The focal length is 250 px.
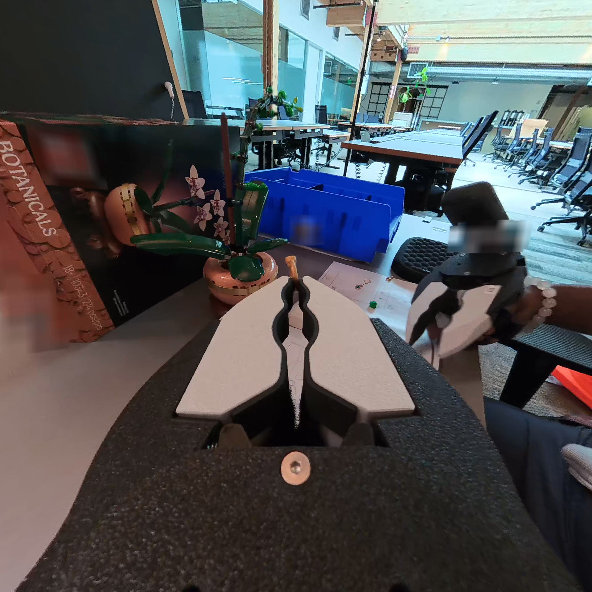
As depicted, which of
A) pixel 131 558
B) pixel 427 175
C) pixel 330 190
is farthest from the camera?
pixel 427 175

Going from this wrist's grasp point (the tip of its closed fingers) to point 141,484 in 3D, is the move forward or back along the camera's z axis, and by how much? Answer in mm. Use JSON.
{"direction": "back", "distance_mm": 96}

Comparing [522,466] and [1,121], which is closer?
[1,121]

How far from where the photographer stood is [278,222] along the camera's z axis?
1.547ft

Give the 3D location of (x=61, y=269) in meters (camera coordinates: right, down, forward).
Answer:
(-0.204, -0.023, 0.215)

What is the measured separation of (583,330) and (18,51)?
668 mm

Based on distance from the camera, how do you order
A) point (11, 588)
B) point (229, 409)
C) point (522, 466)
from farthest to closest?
point (522, 466) > point (11, 588) > point (229, 409)

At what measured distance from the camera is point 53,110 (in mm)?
264

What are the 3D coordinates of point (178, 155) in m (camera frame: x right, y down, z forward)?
(-0.130, -0.155, 0.274)

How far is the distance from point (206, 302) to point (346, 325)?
27.4 cm

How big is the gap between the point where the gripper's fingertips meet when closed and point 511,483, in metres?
0.114

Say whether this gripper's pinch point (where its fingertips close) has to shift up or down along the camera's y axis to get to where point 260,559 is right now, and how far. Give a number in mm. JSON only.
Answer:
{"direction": "down", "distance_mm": 50}

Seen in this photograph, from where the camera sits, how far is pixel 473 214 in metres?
0.254

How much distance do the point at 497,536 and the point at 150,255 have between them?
0.329 meters

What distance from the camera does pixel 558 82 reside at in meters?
4.935

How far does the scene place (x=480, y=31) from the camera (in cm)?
476.3

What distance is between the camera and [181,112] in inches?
15.19

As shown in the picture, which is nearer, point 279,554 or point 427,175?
point 279,554

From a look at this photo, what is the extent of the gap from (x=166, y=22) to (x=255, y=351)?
20.256ft

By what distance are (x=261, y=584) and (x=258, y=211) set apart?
285 millimetres

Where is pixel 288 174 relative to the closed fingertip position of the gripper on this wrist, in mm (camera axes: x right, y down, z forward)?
(-18, -289, 467)

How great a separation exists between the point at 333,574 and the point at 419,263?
0.451 meters

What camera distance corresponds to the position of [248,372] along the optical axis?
0.075 metres

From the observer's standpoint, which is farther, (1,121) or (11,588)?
(1,121)

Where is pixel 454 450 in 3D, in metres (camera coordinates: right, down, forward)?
(0.036, 0.035, 0.056)

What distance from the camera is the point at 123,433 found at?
0.060 metres

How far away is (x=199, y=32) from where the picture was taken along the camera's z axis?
4.149 m
